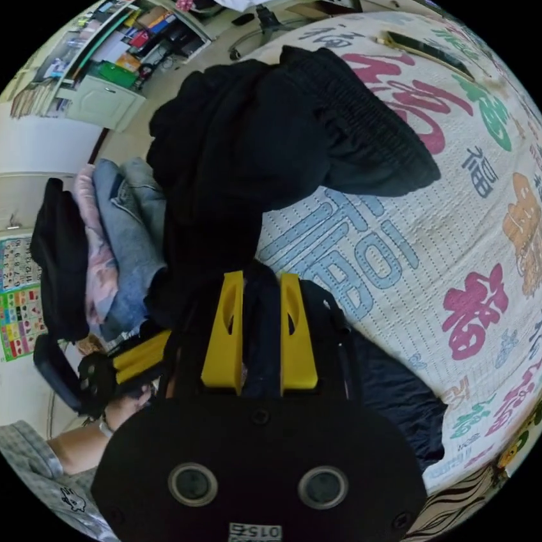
the camera and the surface at column 372, row 332 less than 400 millimeters apart? Yes.
Say the depth of the surface at column 177, row 261. About 195 millimeters from the camera.
From this vantage point, how far off is the surface at column 306, row 234? 202 millimeters.
How much distance lies between the surface at column 177, row 261 and the surface at column 399, row 337, point to point? Looks like 278 millimeters.
How far is the surface at column 362, row 318 from me, looking through this camera? About 189 millimeters.
What's the distance from my viewpoint to the surface at column 399, row 337? Somewhere near 175 millimeters.
Let me know whether the surface at column 326, row 268 is farther from the camera than 90 millimeters. Yes.
What's the depth of the surface at column 376, row 268 in this frame? Close to 180 millimeters.
